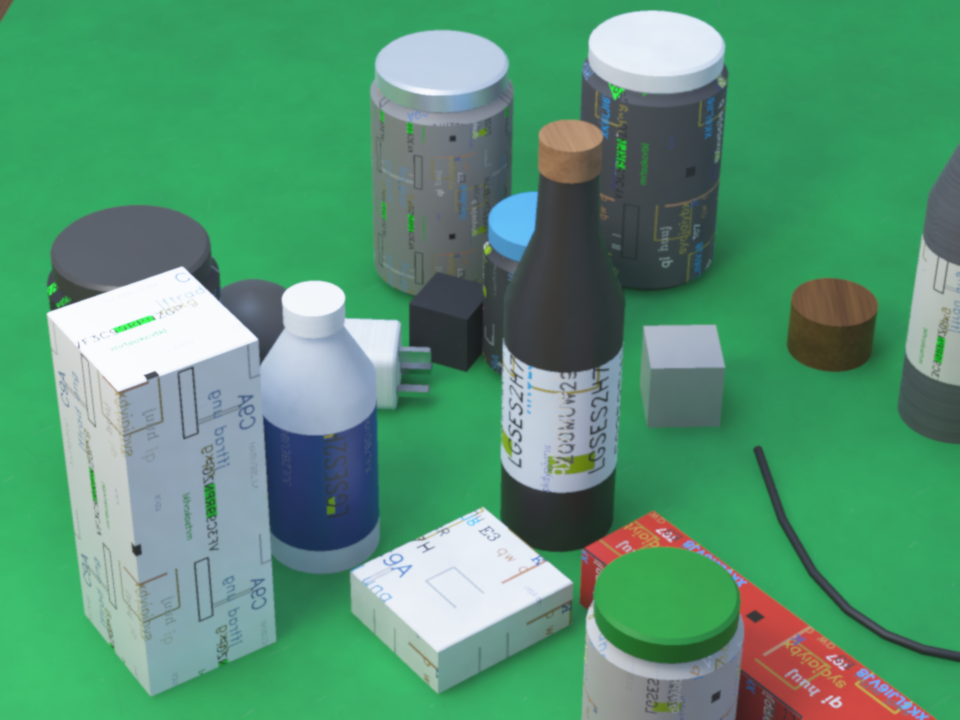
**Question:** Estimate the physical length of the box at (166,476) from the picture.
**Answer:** Roughly 7.8 inches.

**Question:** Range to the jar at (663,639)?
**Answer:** Its depth is about 38.2 inches.

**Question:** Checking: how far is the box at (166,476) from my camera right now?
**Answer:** Maybe 39.7 inches.

